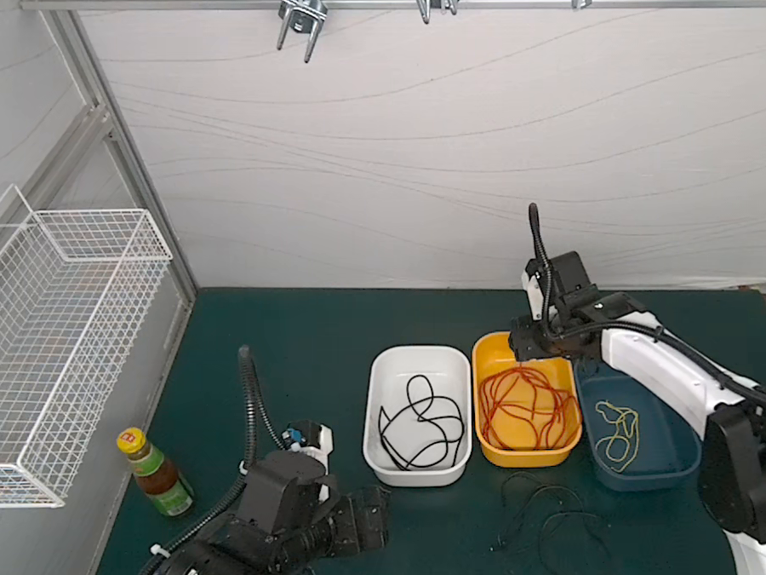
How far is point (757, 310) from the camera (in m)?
1.232
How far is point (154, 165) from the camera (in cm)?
104.5
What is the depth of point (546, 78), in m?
0.936
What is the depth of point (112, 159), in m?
0.998
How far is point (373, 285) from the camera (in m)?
1.275
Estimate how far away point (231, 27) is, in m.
0.879
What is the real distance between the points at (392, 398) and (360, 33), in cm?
55.9
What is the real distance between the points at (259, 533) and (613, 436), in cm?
62.5
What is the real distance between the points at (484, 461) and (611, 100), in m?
0.594
